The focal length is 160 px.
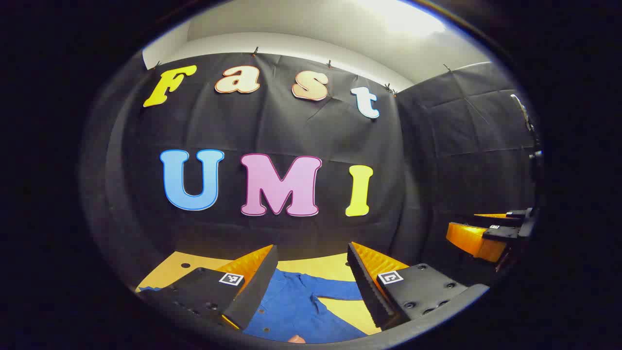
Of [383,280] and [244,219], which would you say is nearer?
[383,280]

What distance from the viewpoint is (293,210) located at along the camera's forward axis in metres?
0.67

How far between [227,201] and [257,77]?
2.245 ft

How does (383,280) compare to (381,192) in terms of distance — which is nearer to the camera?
(383,280)

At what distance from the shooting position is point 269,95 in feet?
1.97

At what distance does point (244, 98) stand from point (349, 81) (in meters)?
0.57

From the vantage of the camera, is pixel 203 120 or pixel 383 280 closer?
pixel 383 280

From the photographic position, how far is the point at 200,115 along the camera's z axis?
51.0cm

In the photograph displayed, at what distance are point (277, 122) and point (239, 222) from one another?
0.53 metres

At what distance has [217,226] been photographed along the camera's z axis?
1.929 feet

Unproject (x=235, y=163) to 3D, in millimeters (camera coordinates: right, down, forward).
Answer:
(-314, -74, 595)

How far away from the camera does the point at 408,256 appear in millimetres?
670

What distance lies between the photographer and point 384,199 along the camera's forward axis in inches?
28.33

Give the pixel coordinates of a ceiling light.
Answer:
[404, 19]

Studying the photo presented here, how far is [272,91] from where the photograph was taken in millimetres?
601

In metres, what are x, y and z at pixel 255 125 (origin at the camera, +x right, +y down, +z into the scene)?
(-0.238, -0.265, 0.604)

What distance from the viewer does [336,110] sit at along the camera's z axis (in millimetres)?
687

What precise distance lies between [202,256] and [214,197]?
1.319ft
